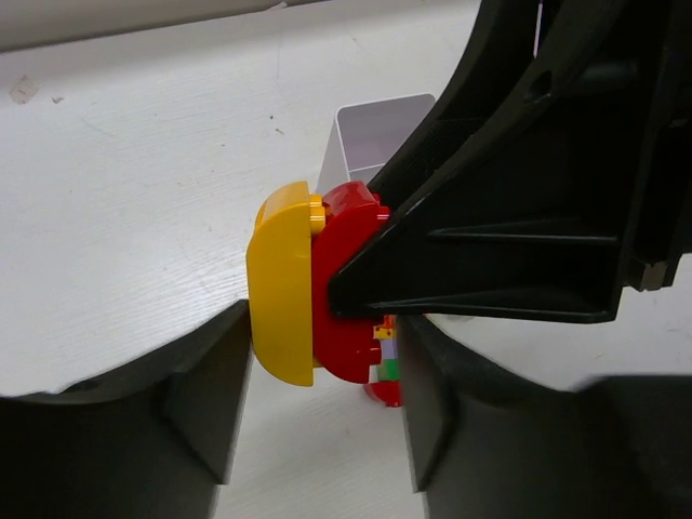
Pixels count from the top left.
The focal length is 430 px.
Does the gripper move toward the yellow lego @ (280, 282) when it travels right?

Nope

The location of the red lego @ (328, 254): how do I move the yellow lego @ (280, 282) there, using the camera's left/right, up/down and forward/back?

Right: 14 mm, up: 8 mm, back: 1 mm

